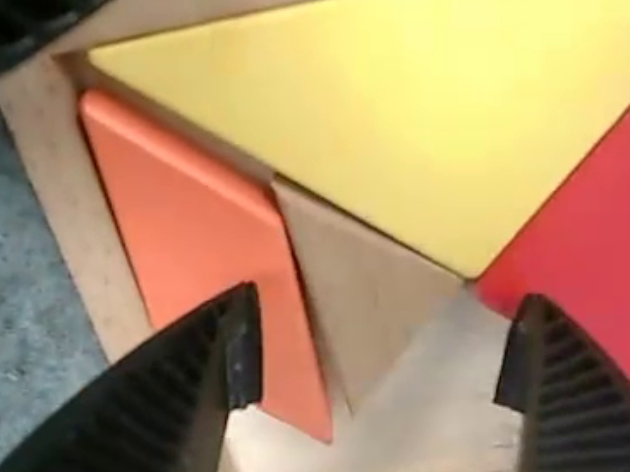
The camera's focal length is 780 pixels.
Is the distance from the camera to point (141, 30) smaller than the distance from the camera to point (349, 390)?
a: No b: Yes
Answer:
b
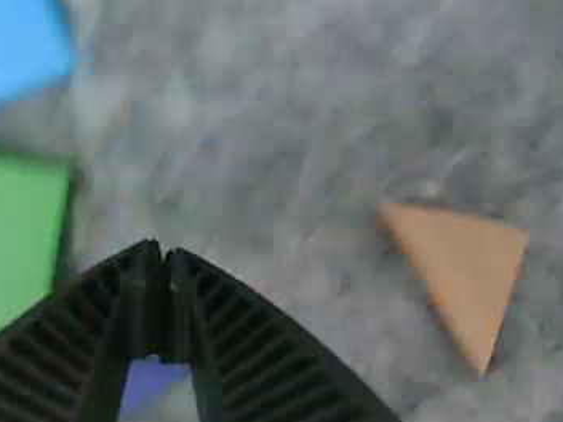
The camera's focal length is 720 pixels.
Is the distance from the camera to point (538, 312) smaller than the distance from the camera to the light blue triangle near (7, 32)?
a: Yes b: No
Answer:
b
